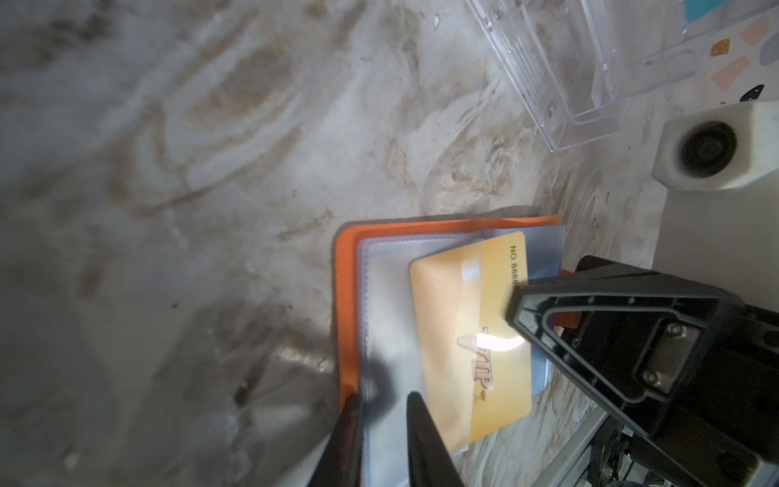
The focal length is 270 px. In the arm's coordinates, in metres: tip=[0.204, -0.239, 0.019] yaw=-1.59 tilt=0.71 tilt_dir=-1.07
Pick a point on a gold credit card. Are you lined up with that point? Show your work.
Gold credit card: at (463, 337)
Where the gripper would land if lowered vertically: (375, 409)
Gap right in the picture ≈ 0.040 m
Gap up in the picture ≈ 0.017 m
Picture right, in the arm's axes = (cos(yaw), sin(yaw)) = (cos(-1.59), sin(-1.59)) = (-0.019, -1.000)
Picture up, in the arm's axes = (-sin(yaw), cos(yaw)) = (1.000, -0.019)
Move = gap right × picture right + gap up × picture up = 0.040 × (-0.019, -1.000) + 0.017 × (1.000, -0.019) = (0.016, -0.040) m
Target = tip + move = (0.204, -0.239) + (0.016, -0.040) = (0.220, -0.279) m
Length of the move = √(0.016² + (-0.040)²) = 0.043 m
Lined up (within 0.02 m)? 0.043 ≥ 0.02, so no
